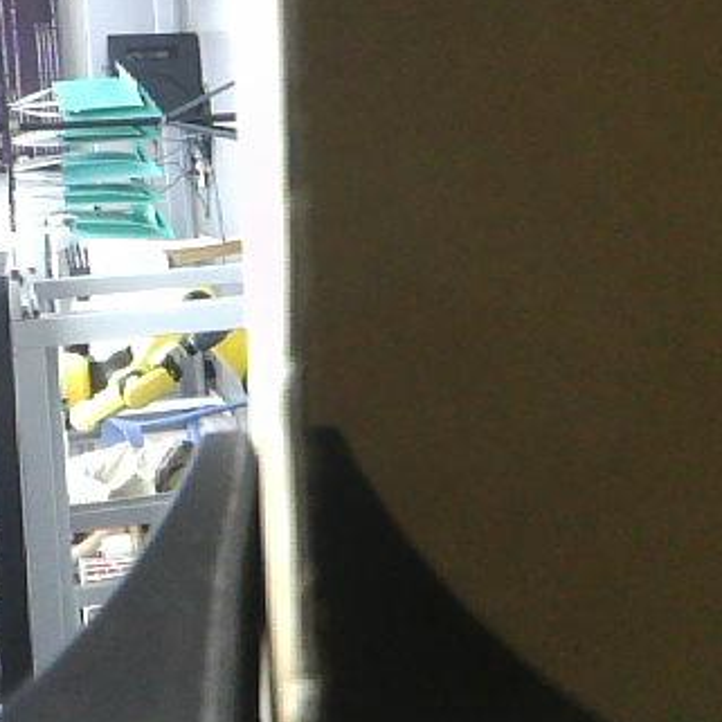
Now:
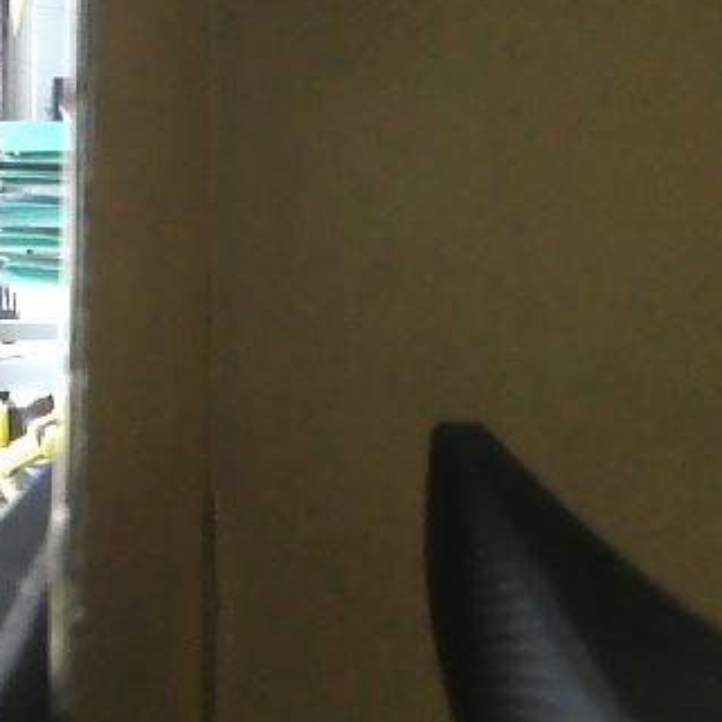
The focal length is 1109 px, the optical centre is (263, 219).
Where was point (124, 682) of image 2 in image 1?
moved
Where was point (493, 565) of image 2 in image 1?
on the gripper
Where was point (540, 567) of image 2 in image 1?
on the gripper
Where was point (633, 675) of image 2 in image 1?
on the gripper
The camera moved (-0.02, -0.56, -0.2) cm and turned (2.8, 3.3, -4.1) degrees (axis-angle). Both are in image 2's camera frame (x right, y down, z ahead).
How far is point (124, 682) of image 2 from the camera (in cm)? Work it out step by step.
Match in image 1: it moved, so can't triangulate
Depth by eye: about 9.2 cm
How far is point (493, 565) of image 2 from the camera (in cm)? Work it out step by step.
Match in image 1: it moves with the camera, so can't triangulate
Depth by eye: about 9.2 cm
